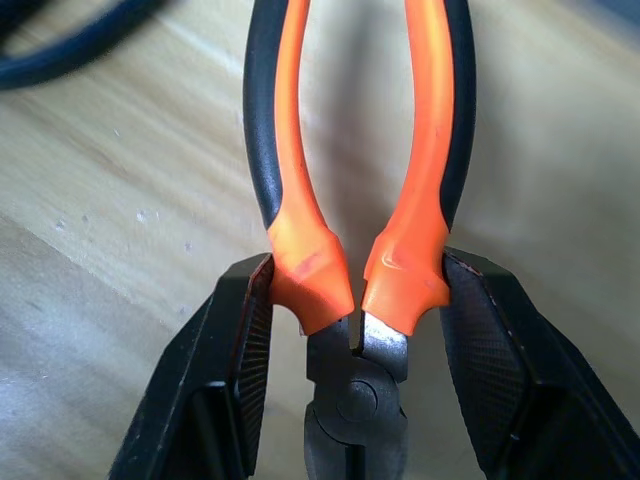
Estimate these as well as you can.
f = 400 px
Please report the distance between the lens and the pliers at 428,150. Report lengths in mm. Tell me briefly. Answer: 88 mm or so.
Please tell me the depth of the surface at 146,165 as seen from the camera. Report lengths in mm. Answer in a sentence. Answer: I'd estimate 126 mm.
Give me the depth of the surface at 436,23. Report lengths in mm. Answer in a sentence. Answer: The surface at 436,23 sits about 90 mm away.
what is distance of the surface at 198,196 to the camera
Report lengths in mm. Tell me briefly. Answer: 126 mm, roughly.
What's the camera's distance to the surface at 317,219? Report lengths in mm. Answer in a sentence. Answer: That's 87 mm.
Could you estimate how far the surface at 231,453 is from the camera? Report lengths in mm. Tell me briefly. Answer: 64 mm.
